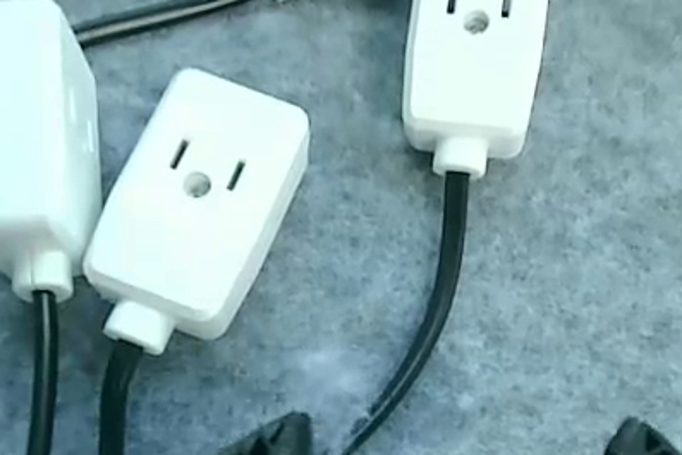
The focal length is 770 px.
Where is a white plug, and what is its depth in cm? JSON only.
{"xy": [201, 196], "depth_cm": 15.7}
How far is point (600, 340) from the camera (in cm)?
17.5
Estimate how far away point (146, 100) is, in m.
0.182
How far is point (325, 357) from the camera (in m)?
0.166
